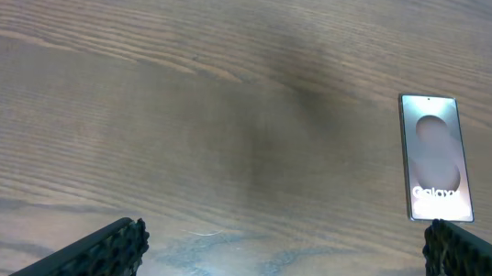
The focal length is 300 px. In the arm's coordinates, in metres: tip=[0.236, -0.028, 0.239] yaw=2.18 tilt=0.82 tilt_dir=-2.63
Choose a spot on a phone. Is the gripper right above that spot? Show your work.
Phone: at (435, 169)
Spot straight below the gripper: (260, 242)
Offset right in the picture ≈ 0.217 m
Offset up in the picture ≈ 0.089 m
Picture right, in the arm's axes = (cos(yaw), sin(yaw)) = (cos(2.18), sin(2.18)) = (-0.572, 0.820)
Picture up, in the arm's axes = (-sin(yaw), cos(yaw)) = (-0.820, -0.572)
Move = offset right × picture right + offset up × picture up = 0.217 × (-0.572, 0.820) + 0.089 × (-0.820, -0.572) = (-0.197, 0.127) m
Target = tip + move = (0.236, -0.028) + (-0.197, 0.127) = (0.039, 0.099) m
Distance to move = √((-0.197)² + 0.127²) = 0.234 m
Lined up (within 0.02 m)? 0.234 ≥ 0.02, so no
